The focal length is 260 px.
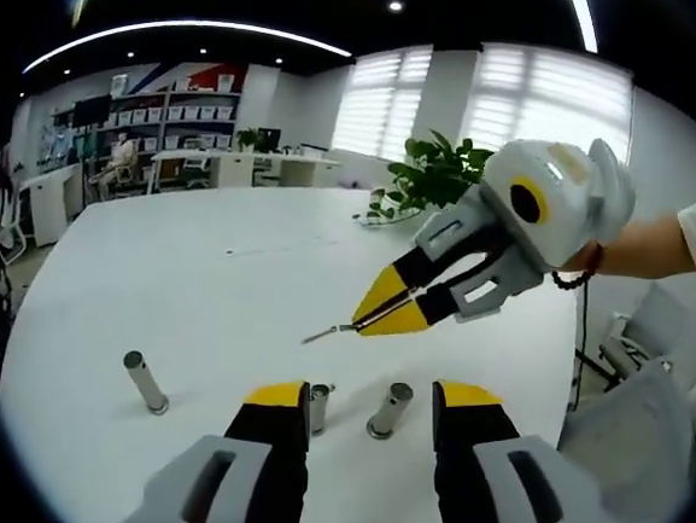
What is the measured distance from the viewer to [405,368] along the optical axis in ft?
0.915

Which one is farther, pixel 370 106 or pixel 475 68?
pixel 370 106

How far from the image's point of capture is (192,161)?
350.2cm

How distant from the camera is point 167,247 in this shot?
0.420 metres

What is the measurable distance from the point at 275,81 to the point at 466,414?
221.71 inches

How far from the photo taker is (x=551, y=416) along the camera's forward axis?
0.681 ft

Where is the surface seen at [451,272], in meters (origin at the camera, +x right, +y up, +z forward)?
(0.248, -0.025, 0.577)

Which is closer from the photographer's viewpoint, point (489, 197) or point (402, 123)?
point (489, 197)

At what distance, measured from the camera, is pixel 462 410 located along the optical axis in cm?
7.2

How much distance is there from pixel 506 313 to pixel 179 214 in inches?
33.03

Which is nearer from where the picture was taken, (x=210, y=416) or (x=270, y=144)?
(x=210, y=416)

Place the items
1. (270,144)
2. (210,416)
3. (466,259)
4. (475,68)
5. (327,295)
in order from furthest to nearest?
(270,144) → (475,68) → (466,259) → (327,295) → (210,416)

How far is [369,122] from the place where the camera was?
332.5 cm

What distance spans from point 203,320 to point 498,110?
278.6cm

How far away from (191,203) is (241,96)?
460.4 centimetres

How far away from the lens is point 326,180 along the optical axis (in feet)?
10.442

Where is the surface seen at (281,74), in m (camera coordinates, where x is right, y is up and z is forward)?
(-1.431, 3.816, 4.070)

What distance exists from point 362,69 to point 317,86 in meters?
1.250

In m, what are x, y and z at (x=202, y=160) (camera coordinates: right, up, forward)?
(-2.455, 1.693, 3.518)

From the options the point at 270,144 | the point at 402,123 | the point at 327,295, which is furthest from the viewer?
the point at 270,144

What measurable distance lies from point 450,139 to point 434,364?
2.700m

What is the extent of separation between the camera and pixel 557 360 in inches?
12.47

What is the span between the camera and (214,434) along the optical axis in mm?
158
